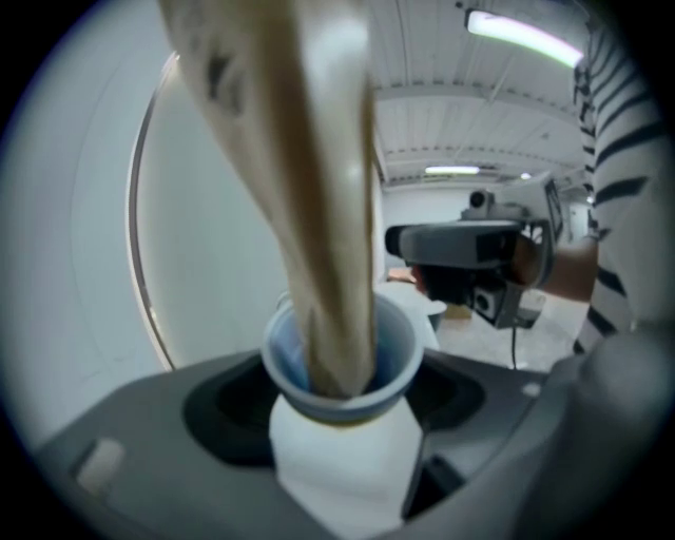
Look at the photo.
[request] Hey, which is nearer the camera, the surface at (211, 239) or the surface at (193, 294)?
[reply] the surface at (193, 294)
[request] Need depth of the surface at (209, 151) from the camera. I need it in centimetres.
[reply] 35.4 cm
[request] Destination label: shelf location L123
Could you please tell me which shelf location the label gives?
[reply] The label gives shelf location L123.
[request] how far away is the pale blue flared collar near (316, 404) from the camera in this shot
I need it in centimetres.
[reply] 4.3 cm
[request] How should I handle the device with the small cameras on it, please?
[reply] Please hold it steadily by its body, and avoid touching the lenses or tugging its cable.
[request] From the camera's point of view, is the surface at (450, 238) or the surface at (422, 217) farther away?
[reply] the surface at (422, 217)
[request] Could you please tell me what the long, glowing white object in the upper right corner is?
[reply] It is a ceiling light.
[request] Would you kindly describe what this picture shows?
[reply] A fisheye view shows a tall, glossy beige-brown object rising from a pale blue flared rim, with a hand-held device with cameras and an arm in a black-and-white striped sleeve on the right, in a white room with ceiling lights.
